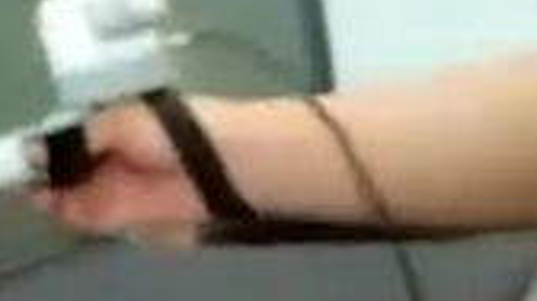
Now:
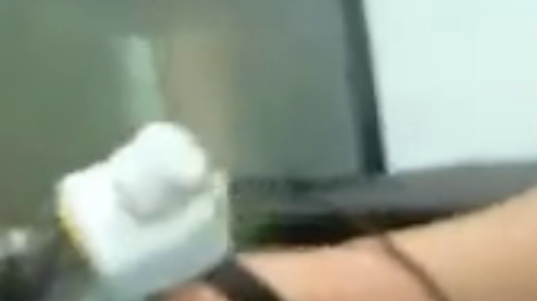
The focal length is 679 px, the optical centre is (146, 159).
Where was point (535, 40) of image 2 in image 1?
[496, 38]
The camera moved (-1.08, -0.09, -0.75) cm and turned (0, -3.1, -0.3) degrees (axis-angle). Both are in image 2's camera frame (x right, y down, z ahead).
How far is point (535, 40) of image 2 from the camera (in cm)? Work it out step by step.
In image 1: (496, 38)
Lens distortion: too large to triangulate
Depth by eye ≈ 142.6 cm
